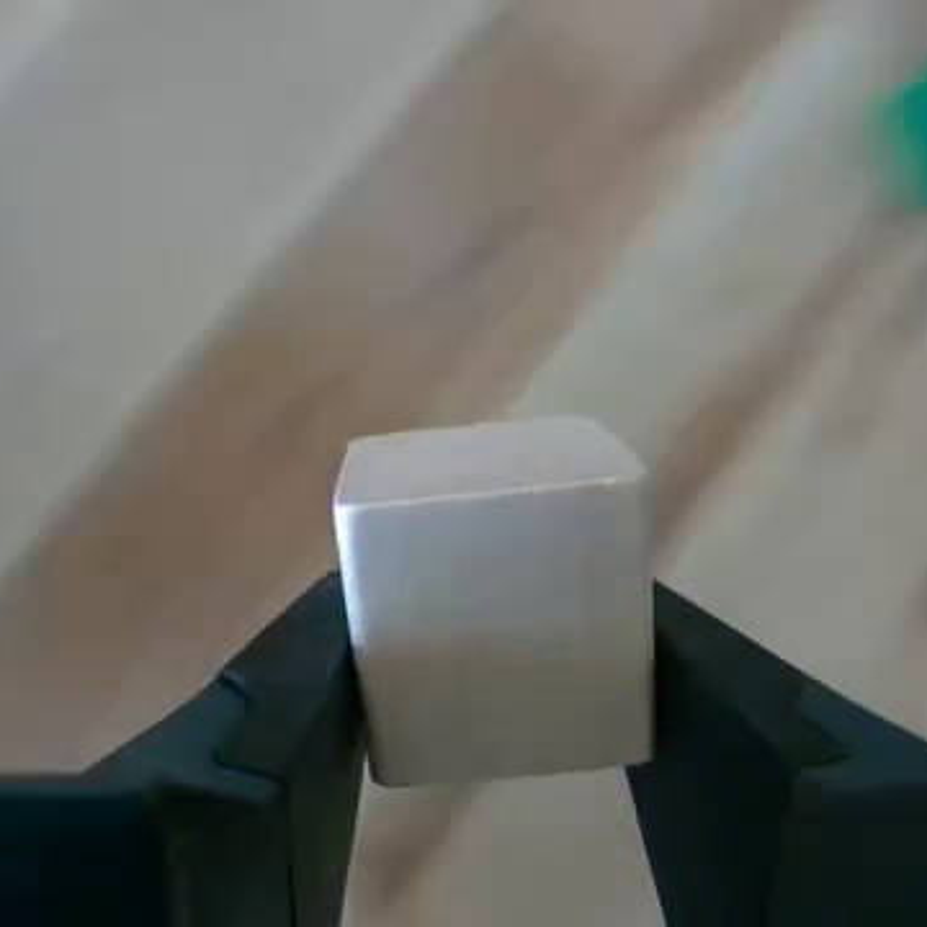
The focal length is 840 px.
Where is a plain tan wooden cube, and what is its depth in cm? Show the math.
Pixel: (493, 531)
Edge pixels: (349, 611), (650, 588)
Apparent size = sqrt((650 - 349)**2 + (611 - 588)**2) = 302 px
Actual size ~ 3.1 cm
Distance = focal length * actual size / apparent size = 840 * 3.1 / 302 = 8.6 cm
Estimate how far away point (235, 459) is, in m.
0.139
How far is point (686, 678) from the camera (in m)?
0.077
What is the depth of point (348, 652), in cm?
8.4
